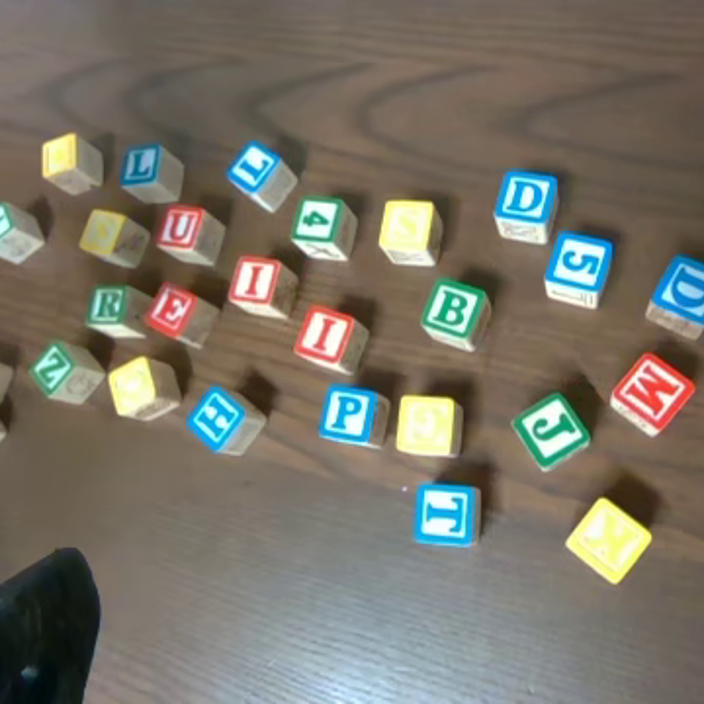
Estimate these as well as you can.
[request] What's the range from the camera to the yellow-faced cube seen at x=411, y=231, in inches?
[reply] 14.8 inches
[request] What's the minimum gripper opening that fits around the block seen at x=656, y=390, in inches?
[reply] 1.1 inches
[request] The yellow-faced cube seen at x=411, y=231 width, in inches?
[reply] 1.4 inches
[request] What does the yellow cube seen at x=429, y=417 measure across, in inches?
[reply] 1.3 inches
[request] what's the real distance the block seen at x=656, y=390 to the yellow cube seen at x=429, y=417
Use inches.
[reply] 4.6 inches
